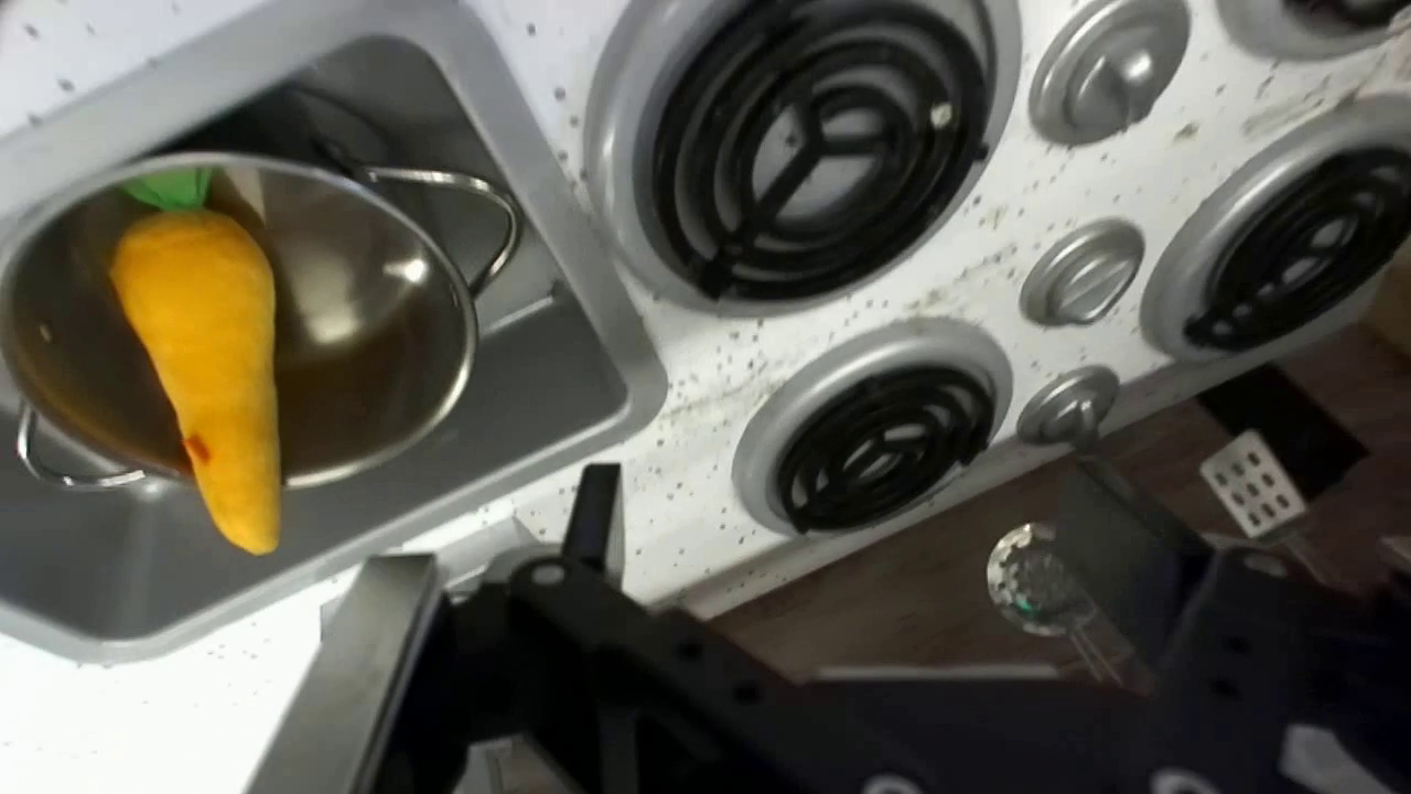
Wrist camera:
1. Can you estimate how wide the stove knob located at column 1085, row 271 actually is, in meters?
The width of the stove knob located at column 1085, row 271 is 0.051 metres.
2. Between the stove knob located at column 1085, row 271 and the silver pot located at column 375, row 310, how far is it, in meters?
The straight-line distance between the silver pot located at column 375, row 310 and the stove knob located at column 1085, row 271 is 0.263 metres.
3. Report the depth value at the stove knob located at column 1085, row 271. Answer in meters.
From where the picture was taken, the stove knob located at column 1085, row 271 is about 0.316 metres away.
